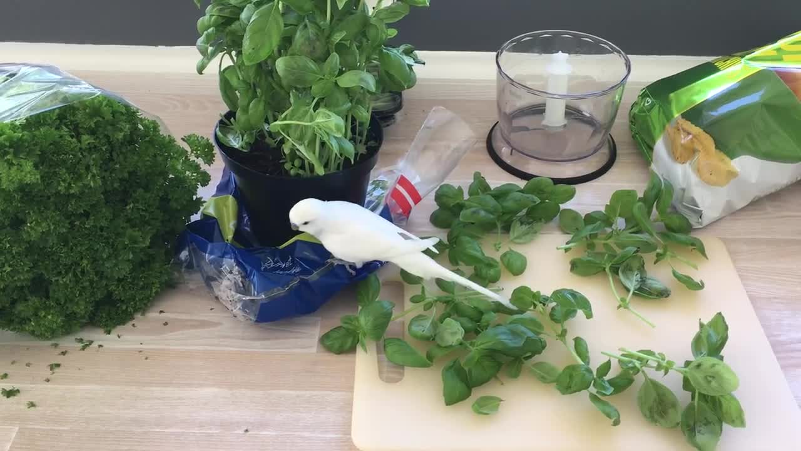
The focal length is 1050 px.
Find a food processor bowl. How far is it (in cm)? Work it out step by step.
Position in the image: (557, 104)
Endpoints: (540, 175), (575, 32)
Size in the image = √((575 − 540)² + (175 − 32)²) = 147 px
Real size ≈ 14.0 cm
Distance from the camera = focal length × real size / size in the image = 1050 × 14.0 / 147 = 100.0 cm
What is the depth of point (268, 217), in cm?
84.0
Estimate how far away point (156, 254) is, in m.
0.84
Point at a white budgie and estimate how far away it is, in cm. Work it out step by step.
Position in the image: (372, 240)
Endpoints: (292, 207), (514, 307)
Size in the image = √((514 − 292)² + (307 − 207)²) = 243 px
Real size ≈ 18.1 cm
Distance from the camera = focal length × real size / size in the image = 1050 × 18.1 / 243 = 78.2 cm
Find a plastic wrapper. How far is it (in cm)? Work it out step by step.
Position in the image: (303, 254)
Endpoints: (210, 288), (474, 143)
Size in the image = √((474 − 210)² + (288 − 143)²) = 301 px
Real size ≈ 24.1 cm
Distance from the camera = focal length × real size / size in the image = 1050 × 24.1 / 301 = 84.1 cm
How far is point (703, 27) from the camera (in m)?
1.08
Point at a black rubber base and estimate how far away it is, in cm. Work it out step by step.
Position in the image: (556, 180)
Endpoints: (490, 157), (611, 168)
Size in the image = √((611 − 490)² + (168 − 157)²) = 121 px
Real size ≈ 11.2 cm
Distance from the camera = focal length × real size / size in the image = 1050 × 11.2 / 121 = 97.2 cm
